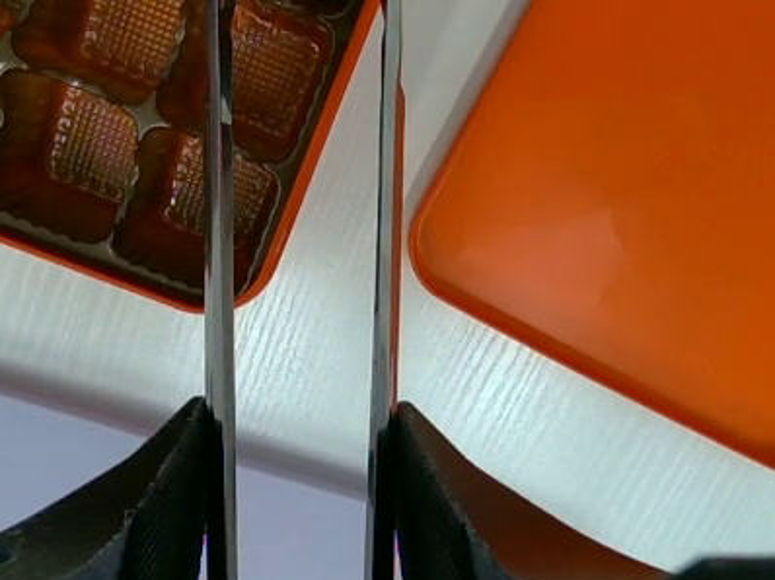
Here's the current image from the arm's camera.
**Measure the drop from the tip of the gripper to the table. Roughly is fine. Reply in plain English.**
The drop is 13 cm.

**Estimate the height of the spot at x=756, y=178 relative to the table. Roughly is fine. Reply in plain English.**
It's 0 cm up.

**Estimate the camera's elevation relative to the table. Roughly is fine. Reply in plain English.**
The camera is at 27 cm.

